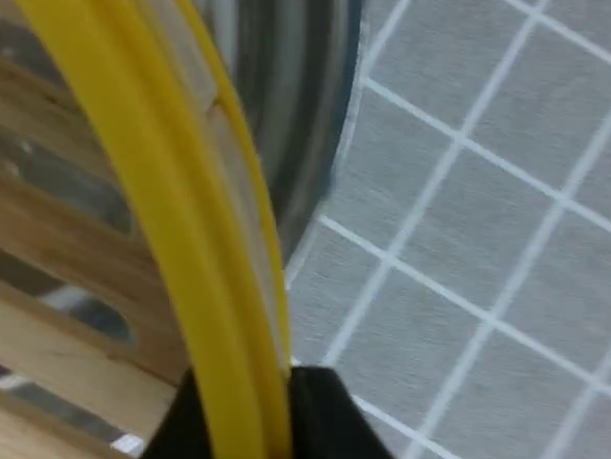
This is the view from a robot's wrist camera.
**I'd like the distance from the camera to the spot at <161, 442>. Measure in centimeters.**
Around 9.4cm.

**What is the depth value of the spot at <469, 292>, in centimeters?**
Roughly 30.6cm.

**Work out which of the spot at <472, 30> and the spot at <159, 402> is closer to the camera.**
The spot at <159, 402> is nearer.

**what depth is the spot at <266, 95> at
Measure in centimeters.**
The depth is 27.9cm.

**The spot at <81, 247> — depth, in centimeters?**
Depth: 11.3cm.

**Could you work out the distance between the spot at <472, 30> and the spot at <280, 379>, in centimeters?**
roughly 23.4cm

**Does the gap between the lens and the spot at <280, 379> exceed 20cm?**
no

